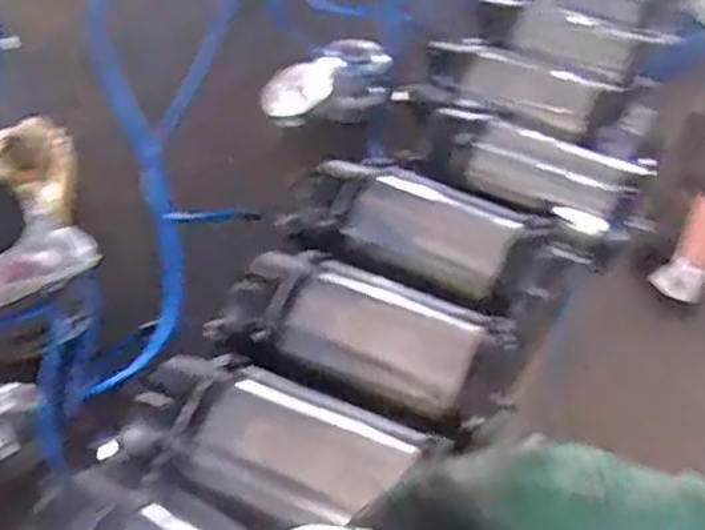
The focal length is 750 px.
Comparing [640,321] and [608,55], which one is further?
[640,321]

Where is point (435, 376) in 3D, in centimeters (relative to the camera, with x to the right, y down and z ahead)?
(7.4, 9.8, 66.2)

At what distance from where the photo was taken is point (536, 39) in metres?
1.086

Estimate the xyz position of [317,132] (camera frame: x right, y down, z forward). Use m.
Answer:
(-0.054, -0.204, 1.150)

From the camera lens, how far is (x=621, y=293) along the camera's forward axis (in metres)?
2.126

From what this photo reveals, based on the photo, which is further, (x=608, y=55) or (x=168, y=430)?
(x=608, y=55)

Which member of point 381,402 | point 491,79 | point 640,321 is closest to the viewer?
point 381,402

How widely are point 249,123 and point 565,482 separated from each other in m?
0.865

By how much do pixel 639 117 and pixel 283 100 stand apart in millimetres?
1742

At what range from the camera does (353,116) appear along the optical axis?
1.108 meters

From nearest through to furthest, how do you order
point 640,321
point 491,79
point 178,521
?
1. point 178,521
2. point 491,79
3. point 640,321

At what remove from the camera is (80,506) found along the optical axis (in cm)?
54.6

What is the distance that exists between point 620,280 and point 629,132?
626 mm

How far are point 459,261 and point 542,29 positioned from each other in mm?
480

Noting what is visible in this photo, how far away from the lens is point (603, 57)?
1.074 meters

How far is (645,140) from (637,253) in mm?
639

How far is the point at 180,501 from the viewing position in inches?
22.30

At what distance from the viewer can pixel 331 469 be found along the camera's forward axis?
58.5 centimetres

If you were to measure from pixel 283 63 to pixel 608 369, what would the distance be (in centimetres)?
164.5

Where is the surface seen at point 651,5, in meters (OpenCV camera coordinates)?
(0.549, -0.475, 1.373)

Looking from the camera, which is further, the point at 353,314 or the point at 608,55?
the point at 608,55

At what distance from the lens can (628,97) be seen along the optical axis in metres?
2.494

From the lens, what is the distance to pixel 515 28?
3.632 feet
